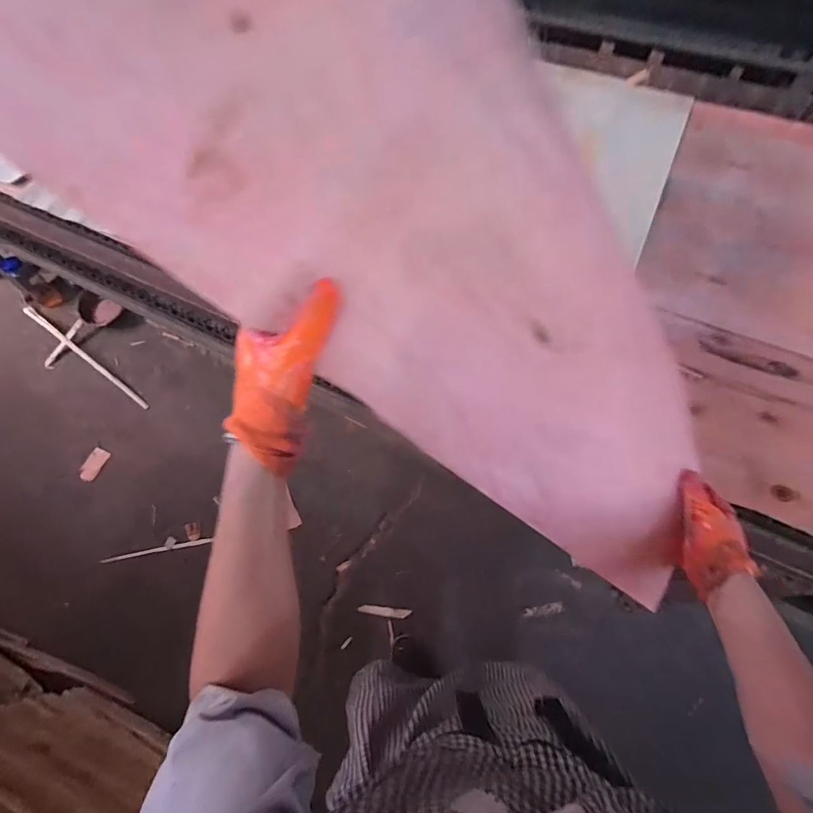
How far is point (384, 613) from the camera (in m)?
1.42
